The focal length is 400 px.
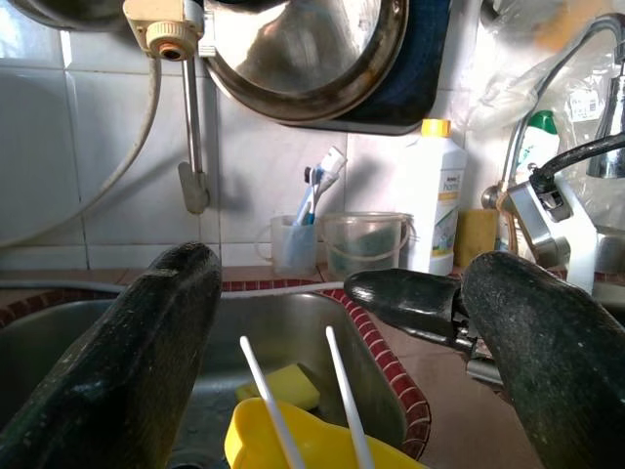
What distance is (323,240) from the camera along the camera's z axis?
552 mm

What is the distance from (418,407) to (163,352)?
11.65 inches

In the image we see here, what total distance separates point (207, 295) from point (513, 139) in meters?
0.640

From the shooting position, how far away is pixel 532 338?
0.242ft

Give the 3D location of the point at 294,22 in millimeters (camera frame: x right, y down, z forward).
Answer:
(-25, -252, 474)

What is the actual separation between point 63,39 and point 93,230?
254 millimetres

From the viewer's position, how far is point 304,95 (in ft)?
1.654

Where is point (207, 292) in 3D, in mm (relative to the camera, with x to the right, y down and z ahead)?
(-25, 14, 92)

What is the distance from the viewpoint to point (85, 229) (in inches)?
22.14

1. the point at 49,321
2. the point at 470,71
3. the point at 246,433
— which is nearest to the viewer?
the point at 246,433

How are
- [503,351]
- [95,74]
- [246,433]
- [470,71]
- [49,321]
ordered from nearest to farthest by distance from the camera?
[503,351], [246,433], [49,321], [95,74], [470,71]

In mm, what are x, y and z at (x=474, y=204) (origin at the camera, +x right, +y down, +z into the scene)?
(269, -45, 662)

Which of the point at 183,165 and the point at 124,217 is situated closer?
the point at 183,165

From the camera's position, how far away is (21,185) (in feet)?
1.752

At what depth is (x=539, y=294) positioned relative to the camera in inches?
2.98

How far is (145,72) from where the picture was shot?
0.529 metres

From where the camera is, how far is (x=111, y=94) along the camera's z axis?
1.733ft

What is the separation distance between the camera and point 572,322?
0.219 ft

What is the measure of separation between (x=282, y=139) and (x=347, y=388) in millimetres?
435

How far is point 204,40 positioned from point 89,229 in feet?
1.020

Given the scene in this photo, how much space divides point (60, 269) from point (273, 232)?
31.7 cm

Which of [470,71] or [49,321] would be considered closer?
[49,321]
